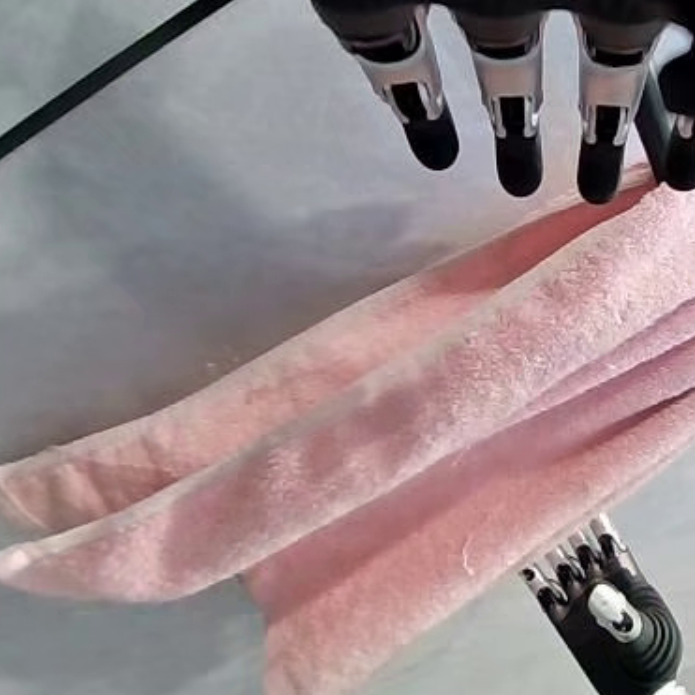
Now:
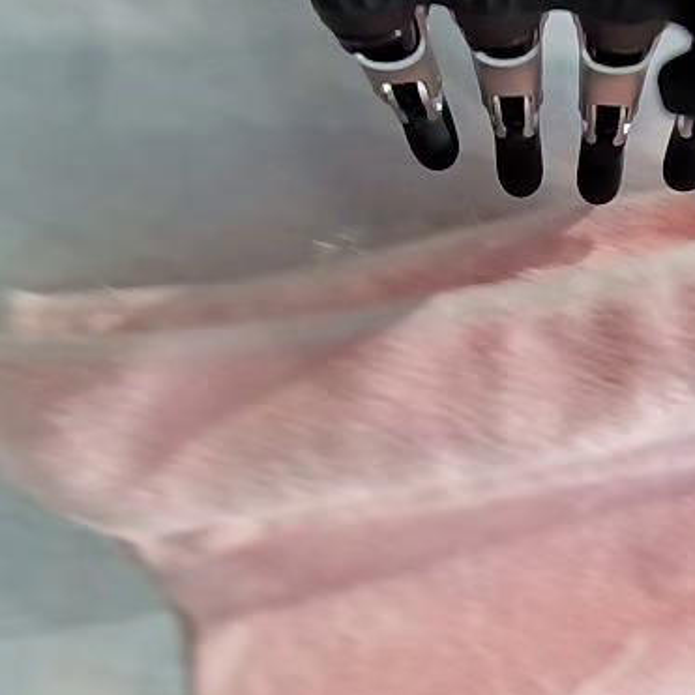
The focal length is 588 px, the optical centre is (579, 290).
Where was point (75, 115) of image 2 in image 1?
[1, 333]
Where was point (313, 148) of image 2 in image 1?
[178, 294]
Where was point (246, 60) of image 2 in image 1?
[104, 258]
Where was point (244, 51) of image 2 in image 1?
[100, 253]
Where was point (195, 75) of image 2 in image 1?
[73, 279]
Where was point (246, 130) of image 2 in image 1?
[124, 300]
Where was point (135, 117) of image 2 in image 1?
[43, 319]
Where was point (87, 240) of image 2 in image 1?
[45, 408]
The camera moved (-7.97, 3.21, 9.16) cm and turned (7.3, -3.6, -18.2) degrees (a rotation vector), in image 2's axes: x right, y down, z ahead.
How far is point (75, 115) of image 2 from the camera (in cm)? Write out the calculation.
In image 1: (1, 333)
Lens distortion: small
With the camera's turn undone = (1, 333) rotated by (-7.3, 3.6, 18.2) degrees = (73, 235)
Shift in y = 235 - 115 = 120 px
Pixels from centre = 235 - 290 = -55 px
Depth = (focal length · move down - pixels from centre · move ahead) / shift = (588 · 3.21 - (-55) · 9.16) / 120 = (1887.48 - (-503.8)) / 120 = 2391.28 / 120 = 19.9 cm
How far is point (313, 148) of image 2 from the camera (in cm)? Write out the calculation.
In image 1: (178, 294)
Lens distortion: small
With the camera's turn undone = (178, 294) rotated by (-7.3, 3.6, 18.2) degrees = (237, 251)
Shift in y = 251 - 148 = 103 px
Pixels from centre = 251 - 290 = -39 px
Depth = (focal length · move down - pixels from centre · move ahead) / shift = (588 · 3.21 - (-39) · 9.16) / 103 = (1887.48 - (-357.24)) / 103 = 2244.72 / 103 = 21.8 cm
